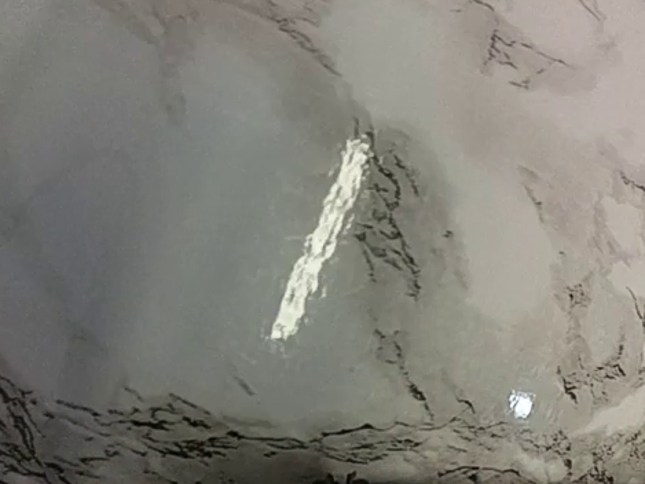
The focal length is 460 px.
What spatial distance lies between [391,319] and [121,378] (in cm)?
6.2

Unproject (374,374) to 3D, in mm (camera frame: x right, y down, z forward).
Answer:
(12, 31, 105)

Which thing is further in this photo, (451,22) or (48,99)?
(451,22)

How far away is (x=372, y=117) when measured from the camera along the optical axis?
10.2 cm

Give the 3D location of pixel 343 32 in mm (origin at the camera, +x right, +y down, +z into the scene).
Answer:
(4, -48, 99)

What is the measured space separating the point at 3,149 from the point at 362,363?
0.306 feet

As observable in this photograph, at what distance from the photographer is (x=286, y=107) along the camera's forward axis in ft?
0.318

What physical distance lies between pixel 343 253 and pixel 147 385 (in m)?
0.052

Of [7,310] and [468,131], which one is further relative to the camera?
[468,131]

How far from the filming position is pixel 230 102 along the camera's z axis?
9.4cm

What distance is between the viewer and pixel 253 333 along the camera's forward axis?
97mm

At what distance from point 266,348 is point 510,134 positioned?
81mm

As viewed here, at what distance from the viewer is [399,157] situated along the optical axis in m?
0.104

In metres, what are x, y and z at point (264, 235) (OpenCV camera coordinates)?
(-0.012, -0.001, 0.097)

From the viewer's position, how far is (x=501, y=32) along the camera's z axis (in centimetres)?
11.1

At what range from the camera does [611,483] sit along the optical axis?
13.5 cm

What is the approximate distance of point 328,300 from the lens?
10.2cm

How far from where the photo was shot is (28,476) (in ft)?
0.276

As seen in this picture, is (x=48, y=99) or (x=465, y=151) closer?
(x=48, y=99)

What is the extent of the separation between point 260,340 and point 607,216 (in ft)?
0.355

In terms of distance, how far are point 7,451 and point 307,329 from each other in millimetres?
78
